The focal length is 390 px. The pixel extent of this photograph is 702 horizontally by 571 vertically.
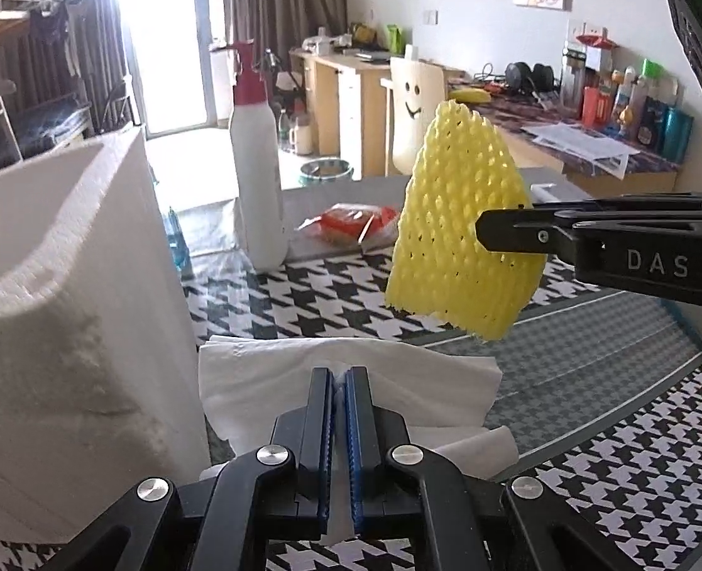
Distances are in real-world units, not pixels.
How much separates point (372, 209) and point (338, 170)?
147.2 cm

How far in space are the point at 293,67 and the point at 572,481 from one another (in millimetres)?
3414

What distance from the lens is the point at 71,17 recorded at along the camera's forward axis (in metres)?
1.967

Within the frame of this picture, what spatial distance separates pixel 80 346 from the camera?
81 mm

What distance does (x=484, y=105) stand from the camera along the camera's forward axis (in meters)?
0.955

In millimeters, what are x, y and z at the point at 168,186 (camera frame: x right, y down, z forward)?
(-1236, -670, 2360)

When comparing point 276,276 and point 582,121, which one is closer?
point 276,276

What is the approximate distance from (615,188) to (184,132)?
3.795 metres

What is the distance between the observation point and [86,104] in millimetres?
2568

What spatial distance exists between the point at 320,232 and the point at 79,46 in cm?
354.6

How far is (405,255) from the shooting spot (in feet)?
0.606

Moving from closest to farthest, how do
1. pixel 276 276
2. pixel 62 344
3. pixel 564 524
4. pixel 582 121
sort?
pixel 564 524
pixel 62 344
pixel 276 276
pixel 582 121

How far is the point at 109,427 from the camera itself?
0.098m

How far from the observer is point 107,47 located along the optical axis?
246.3cm

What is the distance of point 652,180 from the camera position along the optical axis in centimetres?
65.8

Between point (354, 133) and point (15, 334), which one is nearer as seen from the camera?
point (15, 334)

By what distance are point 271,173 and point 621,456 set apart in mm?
331

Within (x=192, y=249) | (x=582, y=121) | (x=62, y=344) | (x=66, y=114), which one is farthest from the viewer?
(x=66, y=114)

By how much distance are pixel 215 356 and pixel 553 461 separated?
20.2cm

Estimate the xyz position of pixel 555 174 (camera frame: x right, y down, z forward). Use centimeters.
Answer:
(33.4, -17.8, 55.0)

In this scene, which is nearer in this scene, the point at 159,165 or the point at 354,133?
the point at 354,133

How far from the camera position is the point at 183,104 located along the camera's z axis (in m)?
3.256

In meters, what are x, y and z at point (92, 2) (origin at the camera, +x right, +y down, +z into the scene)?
(-2.250, -2.494, 2.132)
